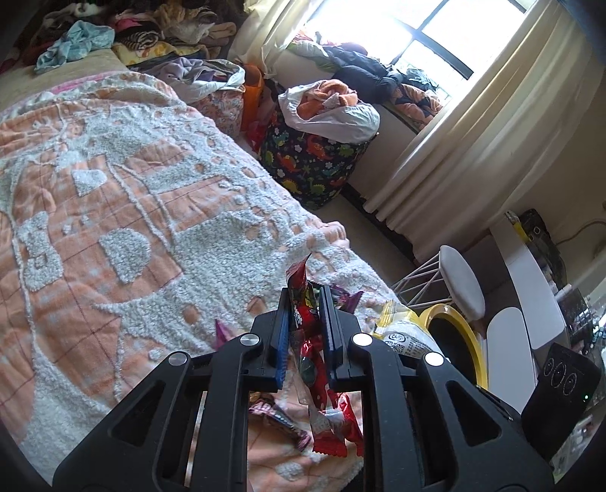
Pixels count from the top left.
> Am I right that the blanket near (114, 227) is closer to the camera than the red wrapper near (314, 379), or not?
no
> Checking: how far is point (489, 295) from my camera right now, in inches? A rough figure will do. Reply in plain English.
Point (489, 295) is at a depth of 47 inches.
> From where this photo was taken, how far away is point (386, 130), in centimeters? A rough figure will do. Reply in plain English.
Looking through the camera, point (386, 130) is about 119 centimeters away.
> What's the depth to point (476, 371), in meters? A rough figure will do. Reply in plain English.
The camera is separated from point (476, 371) by 0.34 meters.
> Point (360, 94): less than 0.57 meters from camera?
no
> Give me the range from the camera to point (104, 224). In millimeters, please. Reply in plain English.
The camera sees point (104, 224) at a depth of 172 millimeters.
